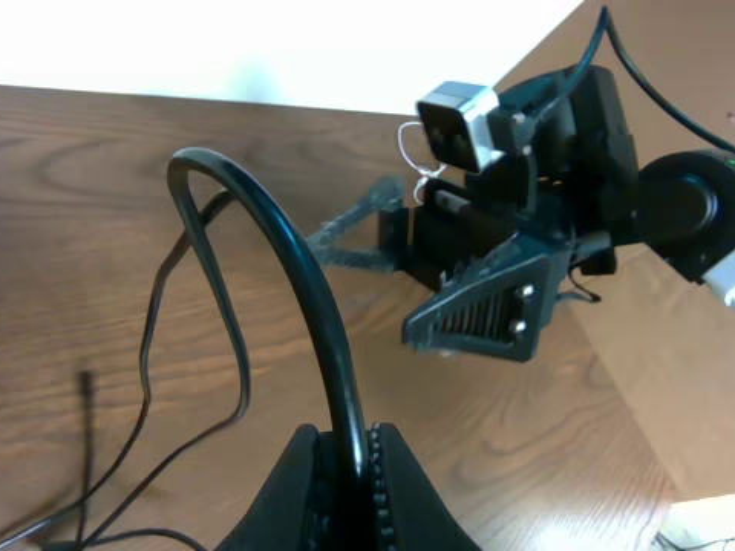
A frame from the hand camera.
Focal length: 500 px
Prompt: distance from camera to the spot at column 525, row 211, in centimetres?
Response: Somewhere near 28.1 centimetres.

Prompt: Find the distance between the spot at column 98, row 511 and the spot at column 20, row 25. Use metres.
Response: The distance is about 0.420 metres.

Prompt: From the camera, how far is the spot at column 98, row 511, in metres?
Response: Estimated at 0.360 metres.

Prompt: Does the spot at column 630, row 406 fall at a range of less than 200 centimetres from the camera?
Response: yep

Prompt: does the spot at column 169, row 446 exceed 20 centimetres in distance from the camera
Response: yep

